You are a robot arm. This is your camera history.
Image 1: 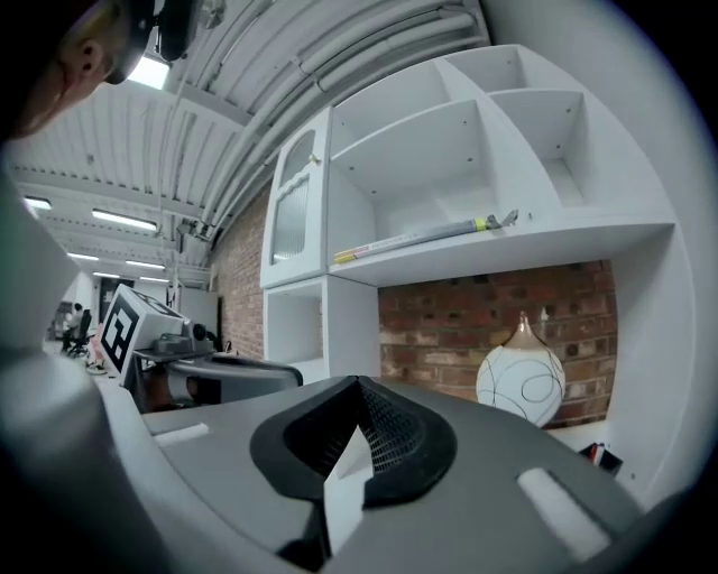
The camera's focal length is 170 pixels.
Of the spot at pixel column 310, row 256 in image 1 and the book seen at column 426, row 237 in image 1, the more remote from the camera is the spot at pixel column 310, row 256 in image 1.
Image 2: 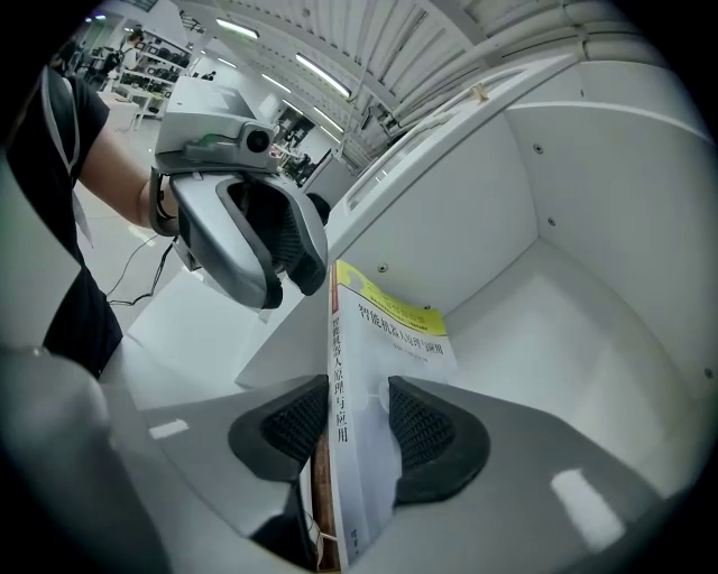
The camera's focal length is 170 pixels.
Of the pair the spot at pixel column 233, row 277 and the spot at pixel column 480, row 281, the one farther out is the spot at pixel column 480, row 281.
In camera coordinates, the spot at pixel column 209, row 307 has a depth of 485 mm.
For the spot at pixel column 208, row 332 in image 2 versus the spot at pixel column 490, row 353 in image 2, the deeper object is the spot at pixel column 208, row 332 in image 2.
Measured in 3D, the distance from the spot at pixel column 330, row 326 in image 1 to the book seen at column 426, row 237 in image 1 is 247 mm.
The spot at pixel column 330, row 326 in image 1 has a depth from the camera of 344 mm.
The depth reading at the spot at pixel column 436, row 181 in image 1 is 458 mm.
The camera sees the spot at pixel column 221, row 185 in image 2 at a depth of 75 mm.
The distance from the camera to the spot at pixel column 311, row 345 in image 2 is 336 mm.
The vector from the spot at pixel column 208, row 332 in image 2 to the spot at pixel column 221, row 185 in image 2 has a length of 579 mm.
